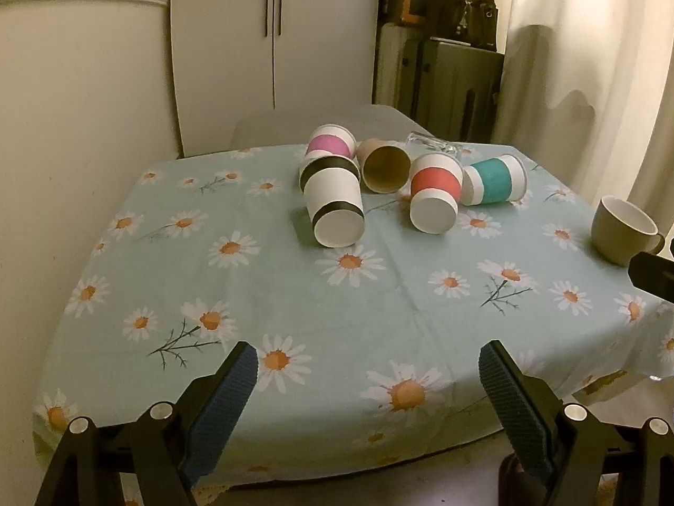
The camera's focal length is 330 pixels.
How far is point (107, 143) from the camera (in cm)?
71.8
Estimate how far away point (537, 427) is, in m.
0.07
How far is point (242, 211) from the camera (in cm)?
39.5
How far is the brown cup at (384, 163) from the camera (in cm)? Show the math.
Real span ~ 7.6 cm
Opposite edges: (379, 139), (391, 192)
Apparent span = sqrt((391 - 379)**2 + (192 - 139)**2) = 54 px
Distance = focal length * real span / apparent span = 330 * 7.6 / 54 = 46.4 cm
